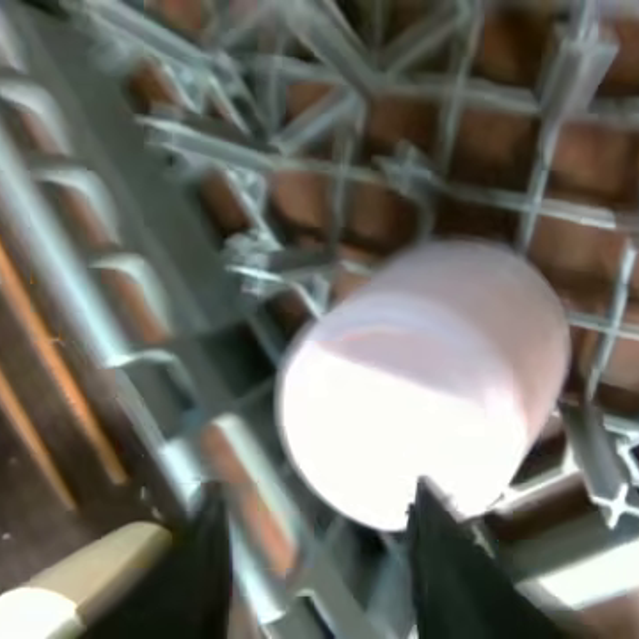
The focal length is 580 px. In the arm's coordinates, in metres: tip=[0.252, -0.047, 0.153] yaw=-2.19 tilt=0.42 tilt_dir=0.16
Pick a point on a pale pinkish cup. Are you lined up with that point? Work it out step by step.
Pale pinkish cup: pixel (423, 375)
Going straight down, the gripper lands at: (360, 448)
Offset right in the image ≈ 0.014 m
Offset up in the image ≈ 0.018 m
Image right, in the arm's axes = (cos(yaw), sin(yaw)) = (cos(-2.19), sin(-2.19)) = (-0.580, -0.814)
Image up, in the arm's axes = (-sin(yaw), cos(yaw)) = (0.814, -0.580)
Move = offset right × image right + offset up × image up = 0.014 × (-0.580, -0.814) + 0.018 × (0.814, -0.580) = (0.007, -0.022) m
Goal = tip + move = (0.252, -0.047) + (0.007, -0.022) = (0.259, -0.069) m
Length of the move = √(0.007² + (-0.022)²) = 0.023 m
Lined up (within 0.02 m)? 0.023 ≥ 0.02, so no
